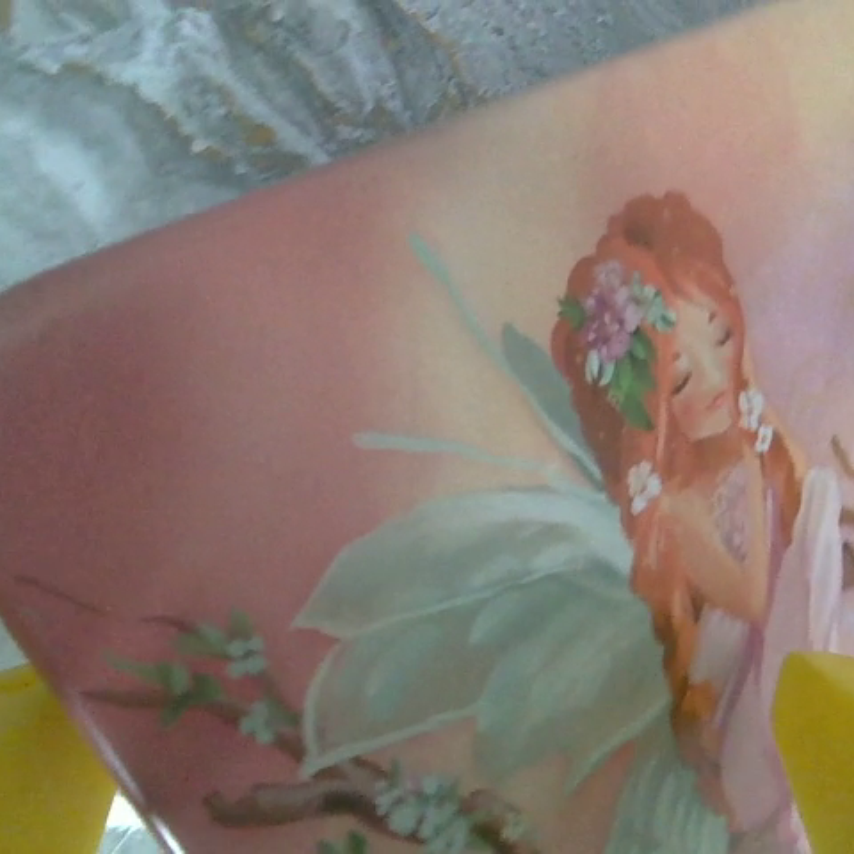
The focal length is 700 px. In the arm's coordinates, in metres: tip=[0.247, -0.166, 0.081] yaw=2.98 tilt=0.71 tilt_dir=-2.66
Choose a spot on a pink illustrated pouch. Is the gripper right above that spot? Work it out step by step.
Pink illustrated pouch: at (417, 497)
Going straight down, the gripper lands at: (452, 690)
Offset right in the picture ≈ -0.017 m
Offset up in the picture ≈ 0.030 m
Picture right, in the arm's axes = (cos(yaw), sin(yaw)) = (cos(2.98), sin(2.98)) = (-0.987, 0.161)
Picture up, in the arm's axes = (-sin(yaw), cos(yaw)) = (-0.161, -0.987)
Move = offset right × picture right + offset up × picture up = -0.017 × (-0.987, 0.161) + 0.030 × (-0.161, -0.987) = (0.012, -0.032) m
New position = tip + move = (0.247, -0.166) + (0.012, -0.032) = (0.259, -0.198) m
Length of the move = √(0.012² + (-0.032)²) = 0.034 m
Lined up (within 0.02 m)? 0.034 ≥ 0.02, so no
